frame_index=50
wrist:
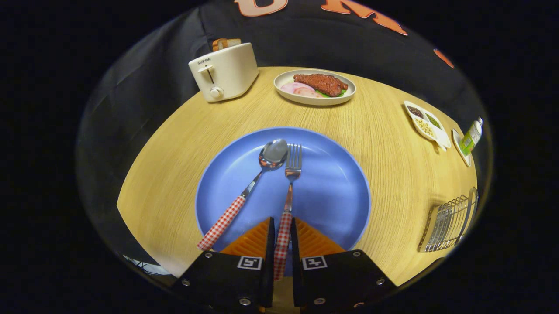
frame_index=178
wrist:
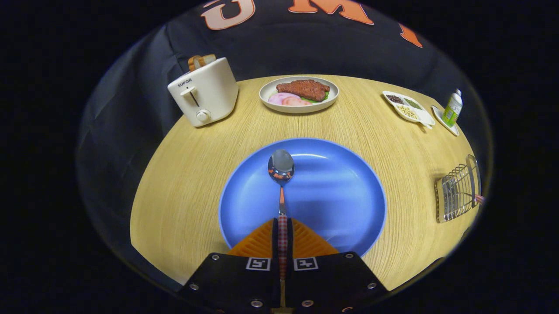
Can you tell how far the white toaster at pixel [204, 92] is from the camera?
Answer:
about 9.4 in
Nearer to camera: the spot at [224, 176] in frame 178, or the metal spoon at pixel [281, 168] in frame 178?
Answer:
the metal spoon at pixel [281, 168] in frame 178
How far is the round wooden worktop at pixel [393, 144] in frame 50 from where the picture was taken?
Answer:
about 8.1 in
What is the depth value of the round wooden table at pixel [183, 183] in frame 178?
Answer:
about 9.1 in
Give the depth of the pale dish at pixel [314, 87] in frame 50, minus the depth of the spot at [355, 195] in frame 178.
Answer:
5.1 in
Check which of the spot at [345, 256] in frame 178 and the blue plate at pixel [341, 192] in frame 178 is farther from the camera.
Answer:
the blue plate at pixel [341, 192] in frame 178
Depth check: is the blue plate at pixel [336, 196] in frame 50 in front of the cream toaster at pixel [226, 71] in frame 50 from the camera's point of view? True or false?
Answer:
true
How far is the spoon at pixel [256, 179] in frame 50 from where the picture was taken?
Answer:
about 7.2 in
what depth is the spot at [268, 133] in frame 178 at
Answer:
about 10.7 in
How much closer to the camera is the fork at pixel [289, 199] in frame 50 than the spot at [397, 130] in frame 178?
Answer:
2.7 in
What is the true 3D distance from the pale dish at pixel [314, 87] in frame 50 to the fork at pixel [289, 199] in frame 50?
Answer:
about 11.8 in
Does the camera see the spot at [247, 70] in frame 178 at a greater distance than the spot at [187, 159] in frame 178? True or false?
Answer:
true
